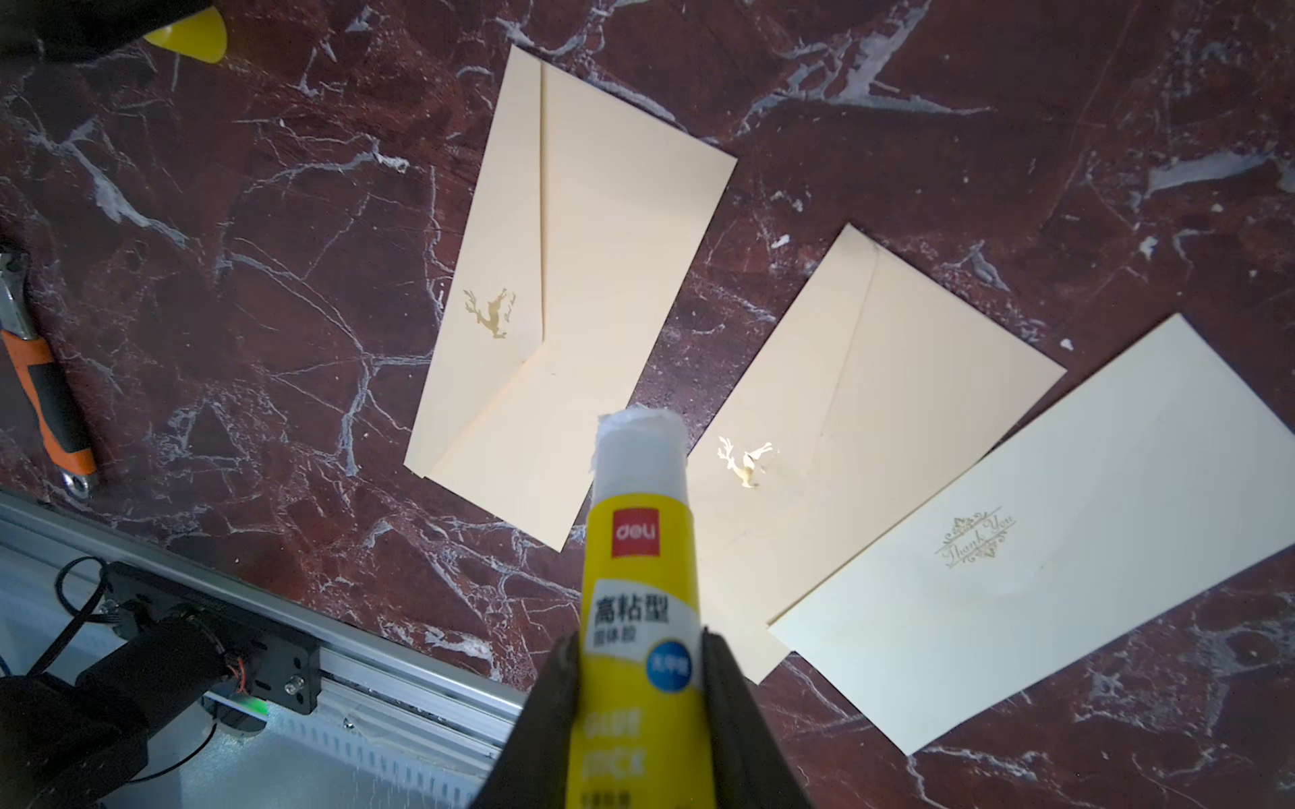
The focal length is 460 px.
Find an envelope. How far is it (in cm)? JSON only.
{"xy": [600, 189], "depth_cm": 21.2}
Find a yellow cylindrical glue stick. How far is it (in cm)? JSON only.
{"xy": [641, 731], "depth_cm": 7.0}
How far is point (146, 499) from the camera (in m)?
0.350
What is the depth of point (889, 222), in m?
0.192
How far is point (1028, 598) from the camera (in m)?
0.224
